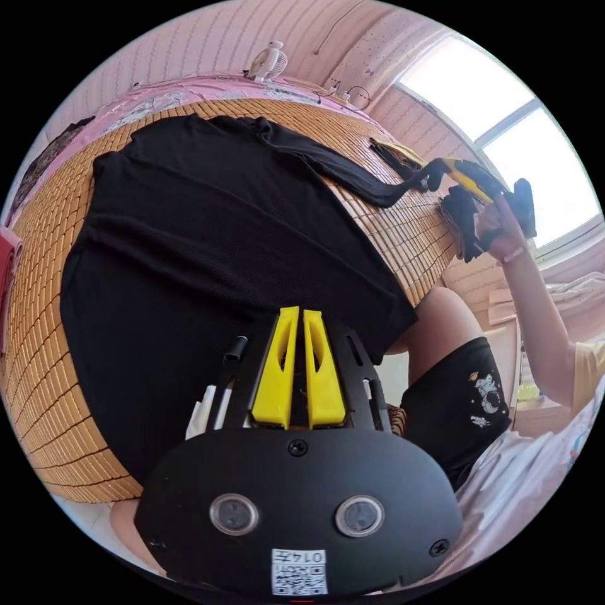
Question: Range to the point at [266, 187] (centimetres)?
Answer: 21.6 cm

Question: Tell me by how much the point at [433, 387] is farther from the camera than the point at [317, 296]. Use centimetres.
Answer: 3.7 cm

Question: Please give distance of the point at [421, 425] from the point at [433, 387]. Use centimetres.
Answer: 6.9 cm

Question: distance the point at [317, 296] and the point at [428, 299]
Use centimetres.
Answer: 28.2 cm

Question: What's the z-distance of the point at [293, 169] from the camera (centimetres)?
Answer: 24.4 cm

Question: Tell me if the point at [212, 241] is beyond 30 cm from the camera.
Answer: No

